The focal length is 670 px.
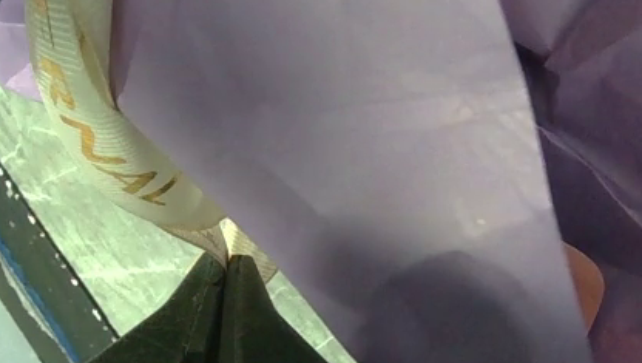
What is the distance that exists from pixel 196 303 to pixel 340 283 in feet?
0.11

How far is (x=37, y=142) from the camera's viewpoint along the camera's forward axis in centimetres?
30.0

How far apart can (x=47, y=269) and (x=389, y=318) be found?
314 mm

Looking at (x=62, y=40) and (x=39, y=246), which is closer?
(x=62, y=40)

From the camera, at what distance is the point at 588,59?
0.301 ft

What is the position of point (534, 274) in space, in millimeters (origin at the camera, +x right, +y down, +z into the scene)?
(22, 10, 73)

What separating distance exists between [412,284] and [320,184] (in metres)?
0.02

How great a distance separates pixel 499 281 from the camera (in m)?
0.07

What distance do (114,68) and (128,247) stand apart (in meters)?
0.21

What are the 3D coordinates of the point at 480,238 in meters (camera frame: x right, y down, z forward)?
(0.017, 0.006, 0.074)

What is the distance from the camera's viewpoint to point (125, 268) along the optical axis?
29.3 cm

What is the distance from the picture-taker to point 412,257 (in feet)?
0.26

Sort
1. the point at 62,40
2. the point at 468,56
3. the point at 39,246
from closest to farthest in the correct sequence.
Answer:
the point at 468,56
the point at 62,40
the point at 39,246

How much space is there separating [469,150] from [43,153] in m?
0.27

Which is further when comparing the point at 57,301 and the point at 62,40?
the point at 57,301

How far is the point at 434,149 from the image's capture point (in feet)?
0.24

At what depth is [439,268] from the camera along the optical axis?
7.8 cm

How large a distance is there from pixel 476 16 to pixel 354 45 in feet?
0.04

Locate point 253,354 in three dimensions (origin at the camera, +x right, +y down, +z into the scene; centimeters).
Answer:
(-0.9, 2.3, 8.7)

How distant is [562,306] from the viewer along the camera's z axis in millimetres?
73

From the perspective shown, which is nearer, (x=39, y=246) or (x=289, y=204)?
(x=289, y=204)

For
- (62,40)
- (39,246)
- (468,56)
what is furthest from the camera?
(39,246)

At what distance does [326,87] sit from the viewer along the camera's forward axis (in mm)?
75
